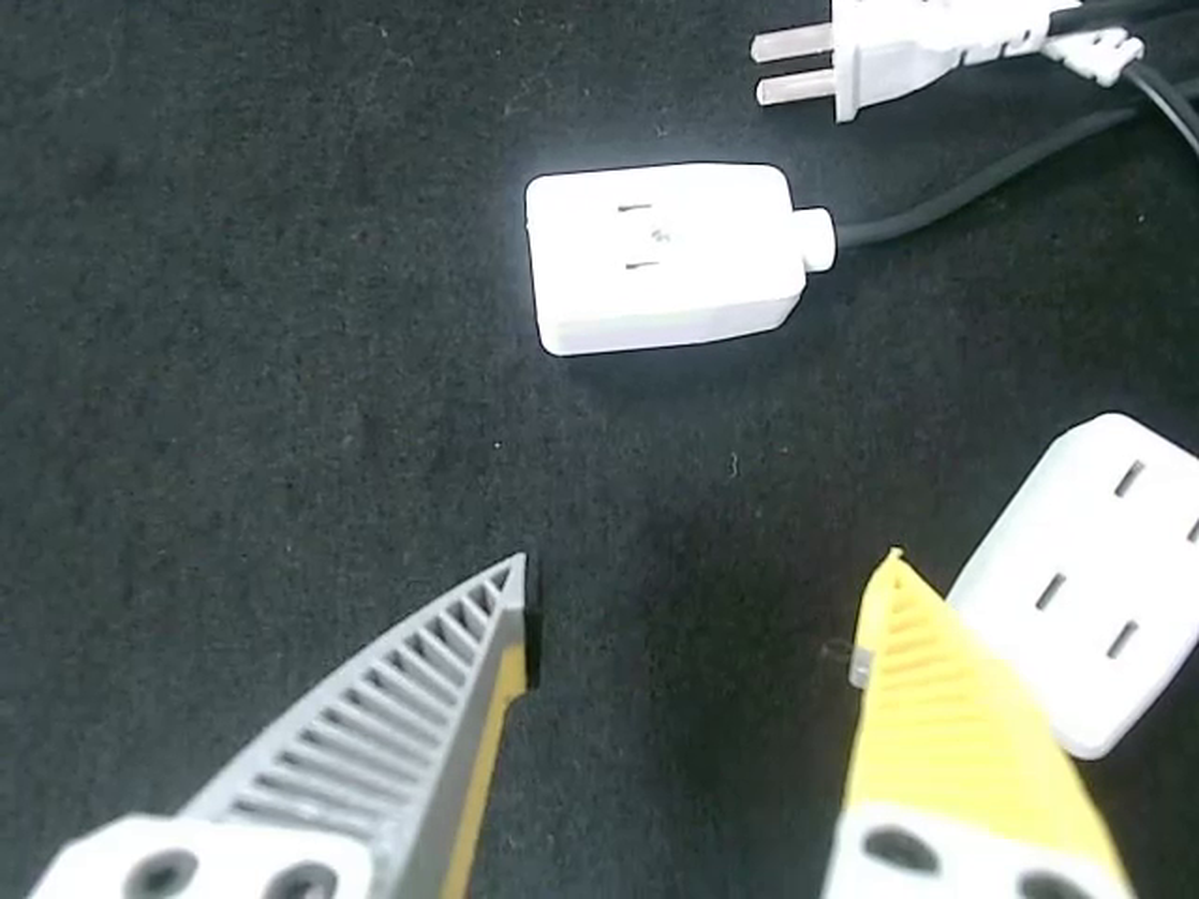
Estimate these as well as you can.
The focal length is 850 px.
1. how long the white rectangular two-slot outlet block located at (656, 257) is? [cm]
Around 5.6 cm
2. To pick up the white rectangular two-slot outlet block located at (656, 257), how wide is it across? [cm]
Around 3.3 cm
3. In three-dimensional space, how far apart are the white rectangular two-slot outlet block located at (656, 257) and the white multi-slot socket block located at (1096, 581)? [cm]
Around 8.7 cm
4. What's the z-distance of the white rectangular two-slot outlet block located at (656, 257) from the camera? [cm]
Around 15.3 cm
